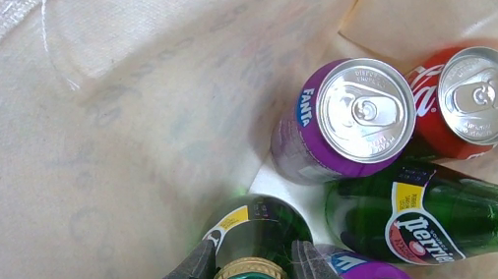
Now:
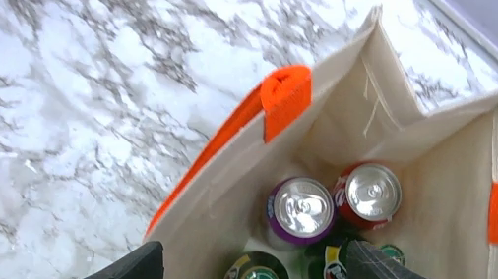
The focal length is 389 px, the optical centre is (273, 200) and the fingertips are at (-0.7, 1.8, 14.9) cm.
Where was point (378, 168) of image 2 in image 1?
[493, 53]
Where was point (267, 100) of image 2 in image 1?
out of view
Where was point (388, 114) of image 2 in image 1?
out of view
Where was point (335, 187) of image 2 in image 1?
[414, 83]
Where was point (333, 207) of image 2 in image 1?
[413, 117]
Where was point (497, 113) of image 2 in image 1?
out of view
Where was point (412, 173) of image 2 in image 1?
out of view
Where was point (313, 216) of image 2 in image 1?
[381, 128]
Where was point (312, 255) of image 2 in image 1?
[360, 195]
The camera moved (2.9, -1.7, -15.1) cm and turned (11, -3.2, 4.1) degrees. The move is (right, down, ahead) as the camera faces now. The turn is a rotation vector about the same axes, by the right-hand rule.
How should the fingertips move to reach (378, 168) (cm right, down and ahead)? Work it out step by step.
Same point in image 1: (493, 53)
Lens distortion: small
With the camera's turn undone = (493, 53) rotated by (-11, 3.2, -4.1) degrees = (501, 115)
Parallax in x = 501 - 378 = 123 px
Pixels from centre = 501 - 273 = 228 px
Depth = (focal length · move right - pixels from centre · move ahead) / parallax = (389 · 2.9 - 228 · (-15.1)) / 123 = (1128.1 - (-3442.8)) / 123 = 4570.9 / 123 = 37.2 cm
Right of the camera = (x - centre x) · depth / focal length = (378 - 273) · 37.2 / 389 = 10.0 cm
Down from the camera = (y - centre y) · depth / focal length = (168 - 200) · 37.2 / 389 = -3.1 cm
From the fingertips = (right, down, depth) - fingertips = (10.0, -3.1, 37.2) - (-0.7, 1.8, 14.9) = (10.7, -4.9, 22.3) cm
Between the fingers? no
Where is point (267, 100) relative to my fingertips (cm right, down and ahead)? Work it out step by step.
Same point in image 1: out of view, so can't triangulate
Depth by eye ≈ 21.8 cm
Right of the camera = (x - centre x) · depth / focal length = (267 - 273) · 21.8 / 389 = -0.3 cm
Down from the camera = (y - centre y) · depth / focal length = (100 - 200) · 21.8 / 389 = -5.6 cm
From the fingertips = (right, down, depth) - fingertips = (-0.3, -5.6, 21.8) - (-0.7, 1.8, 14.9) = (0.4, -7.4, 6.9) cm
Between the fingers? no
